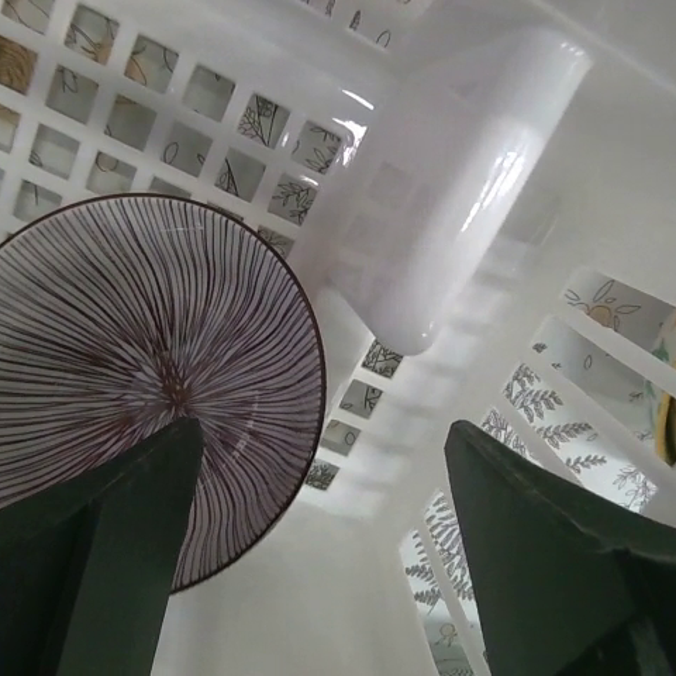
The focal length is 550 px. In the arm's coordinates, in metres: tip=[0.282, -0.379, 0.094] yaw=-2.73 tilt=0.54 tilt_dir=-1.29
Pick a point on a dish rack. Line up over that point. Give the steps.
Dish rack: at (233, 104)
Spot straight below the gripper: (320, 414)
Offset right in the picture ≈ -0.025 m
Offset up in the picture ≈ 0.083 m
Picture right, in the arm's axes = (cos(yaw), sin(yaw)) = (cos(-2.73), sin(-2.73)) = (-0.916, -0.400)
Picture up, in the arm's axes = (-sin(yaw), cos(yaw)) = (0.400, -0.916)
Move = offset right × picture right + offset up × picture up = -0.025 × (-0.916, -0.400) + 0.083 × (0.400, -0.916) = (0.056, -0.066) m
Goal = tip + move = (0.282, -0.379) + (0.056, -0.066) = (0.338, -0.445) m
Distance to move = √(0.056² + (-0.066)²) = 0.087 m
Lined up before moving (within 0.02 m)? 0.087 ≥ 0.02, so no
